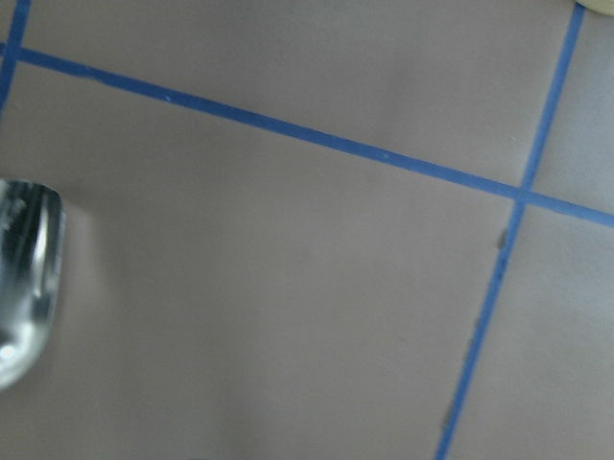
The spot at (416, 270) is how far from the camera? Use a full sentence.
The scene depth at the spot at (416, 270) is 14.0 in.

Determine whether the spot at (145, 92) is positioned at a distance of less than 6 in from the camera.
No.

Between the spot at (33, 241) and the spot at (466, 367), which is further from where the shot was taken? Use a full sentence.
Ranking the spot at (466, 367) and the spot at (33, 241) by depth, the farther comes out as the spot at (466, 367).

How distant is the spot at (145, 92) from the spot at (466, 367)? Use a full sentence.
The straight-line distance between the spot at (466, 367) and the spot at (145, 92) is 13.1 in.

Is the spot at (477, 94) more than 6 in from where the picture was taken?
Yes.

dist the spot at (445, 107) to the spot at (477, 94)? Use a full sentence.
Measured in 3D, the distance from the spot at (445, 107) to the spot at (477, 94) is 1.1 in.

What depth does the camera see the spot at (84, 443) at? Use a full sentence.
The depth of the spot at (84, 443) is 13.4 in.

Guess how far the spot at (445, 107) is from the lens. Use a full sentence.
The camera is separated from the spot at (445, 107) by 13.7 in.

